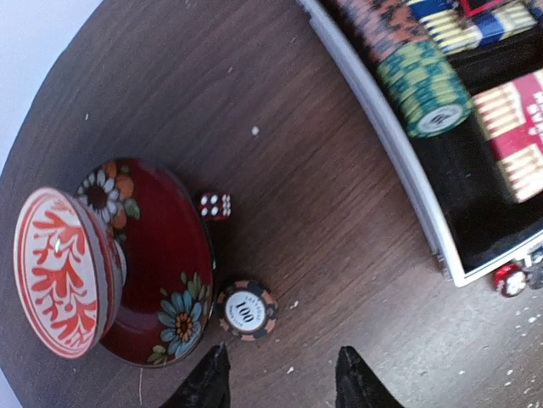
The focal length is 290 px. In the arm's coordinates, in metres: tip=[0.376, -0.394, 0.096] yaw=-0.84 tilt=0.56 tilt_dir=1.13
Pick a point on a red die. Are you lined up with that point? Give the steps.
Red die: at (214, 207)
Where the gripper would land: (311, 309)
Offset right in the image ≈ -0.057 m
Offset up in the image ≈ 0.063 m
Image right, in the arm's axes = (cos(yaw), sin(yaw)) = (cos(-0.84), sin(-0.84)) = (0.667, -0.745)
Image up, in the arm's axes = (-sin(yaw), cos(yaw)) = (0.745, 0.667)
Move = offset right × image right + offset up × image up = -0.057 × (0.667, -0.745) + 0.063 × (0.745, 0.667) = (0.009, 0.084) m
Target = tip + move = (0.376, -0.394) + (0.009, 0.084) = (0.385, -0.310) m
Distance to move = √(0.009² + 0.084²) = 0.084 m
Lined up (within 0.02 m)? 0.084 ≥ 0.02, so no
